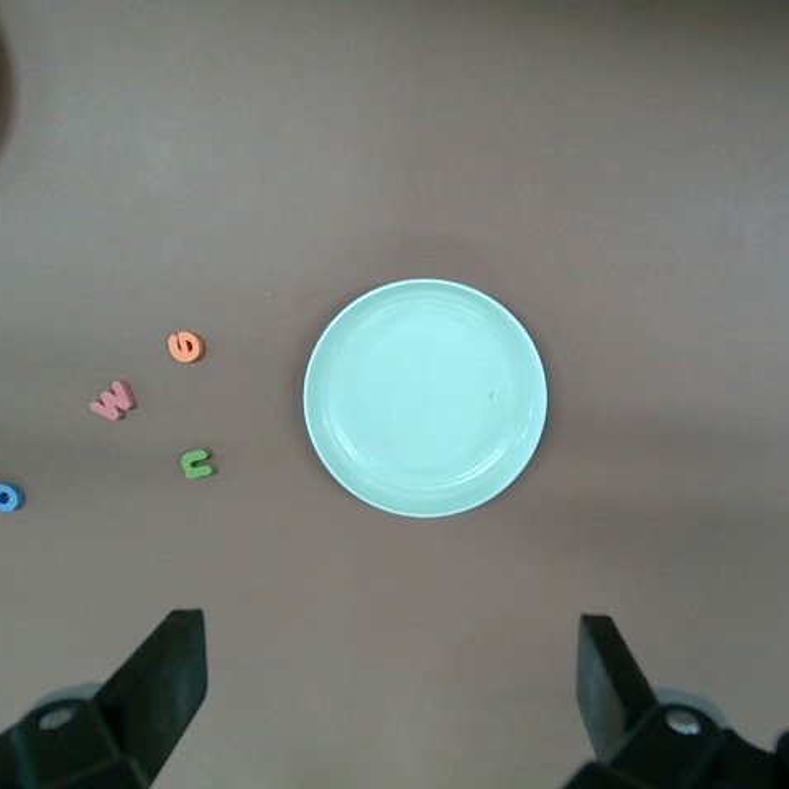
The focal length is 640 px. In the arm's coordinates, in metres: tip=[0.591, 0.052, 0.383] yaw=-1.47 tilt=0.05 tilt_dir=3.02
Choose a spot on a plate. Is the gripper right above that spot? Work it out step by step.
Plate: at (426, 398)
Spot straight below the gripper: (427, 393)
Error right in the image ≈ -0.001 m
Error up in the image ≈ -0.005 m
Image right, in the arm's axes = (cos(yaw), sin(yaw)) = (cos(-1.47), sin(-1.47)) = (0.101, -0.995)
Image up, in the arm's axes = (-sin(yaw), cos(yaw)) = (0.995, 0.101)
Move = error right * image right + error up * image up = -0.001 * (0.101, -0.995) + (-0.005) * (0.995, 0.101) = (-0.005, 0.000) m
Target = tip + move = (0.591, 0.052) + (-0.005, 0.000) = (0.586, 0.052) m
Length of the move = sqrt((-0.005)^2 + 0.000^2) = 0.005 m
Lined up (within 0.02 m)? 0.005 < 0.02, so yes
